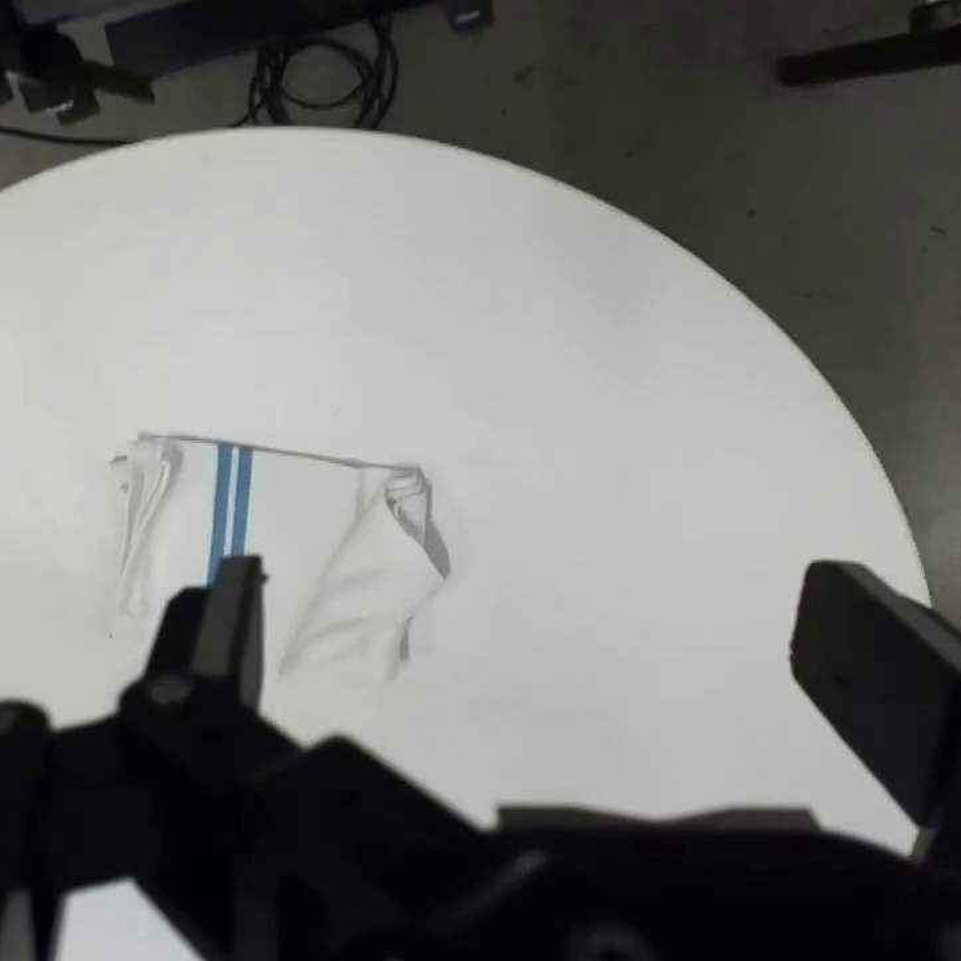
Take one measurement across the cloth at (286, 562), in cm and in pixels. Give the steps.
Real size ≈ 22.4 cm
Edge pixels: (120, 541), (439, 583)
Size in the image = √((439 - 120)² + (583 - 541)²) = 322 px
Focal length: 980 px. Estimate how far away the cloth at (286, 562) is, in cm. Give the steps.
Distance = focal length · real size / size in the image = 980 · 22.4 / 322 = 68.2 cm
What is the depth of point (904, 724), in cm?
13.2
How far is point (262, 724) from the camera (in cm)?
11.1
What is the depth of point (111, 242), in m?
0.626
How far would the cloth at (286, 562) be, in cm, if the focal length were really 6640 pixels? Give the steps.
Distance = focal length · real size / size in the image = 6640 · 22.4 / 322 = 461.9 cm
